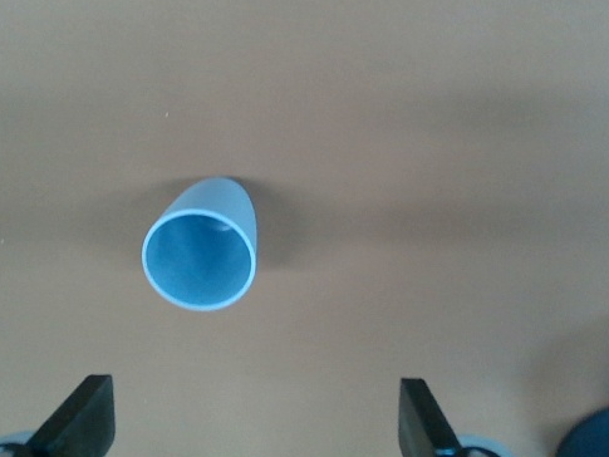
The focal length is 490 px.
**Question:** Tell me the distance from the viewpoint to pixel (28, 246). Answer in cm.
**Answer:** 44.1 centimetres

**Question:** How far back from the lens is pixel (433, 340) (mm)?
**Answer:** 492 millimetres

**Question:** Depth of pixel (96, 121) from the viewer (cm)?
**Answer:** 39.3 centimetres

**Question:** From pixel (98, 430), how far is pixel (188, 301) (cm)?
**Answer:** 21.3 centimetres

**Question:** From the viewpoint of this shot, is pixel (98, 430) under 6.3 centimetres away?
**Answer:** no

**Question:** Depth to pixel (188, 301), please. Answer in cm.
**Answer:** 35.1 centimetres

